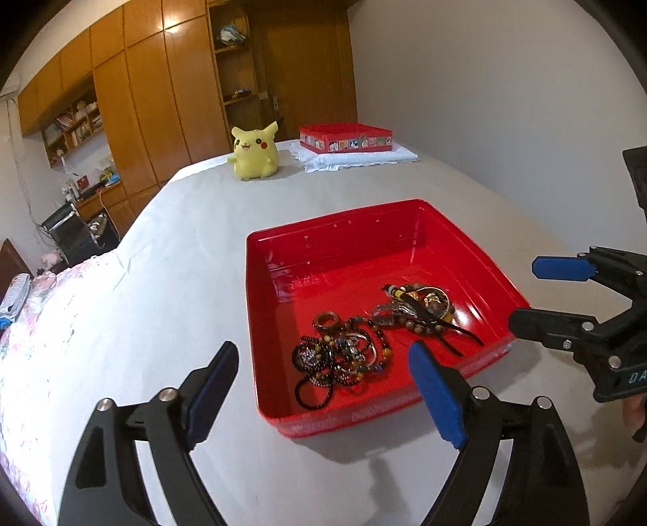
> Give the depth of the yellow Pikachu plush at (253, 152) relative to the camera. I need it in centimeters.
56.4
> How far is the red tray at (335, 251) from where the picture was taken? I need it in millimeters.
340
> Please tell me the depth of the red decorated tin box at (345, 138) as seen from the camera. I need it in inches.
25.2
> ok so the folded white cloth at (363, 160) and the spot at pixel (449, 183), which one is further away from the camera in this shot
folded white cloth at (363, 160)
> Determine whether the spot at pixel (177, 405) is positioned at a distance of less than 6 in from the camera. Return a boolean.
True
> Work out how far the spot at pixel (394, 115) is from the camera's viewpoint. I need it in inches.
65.2
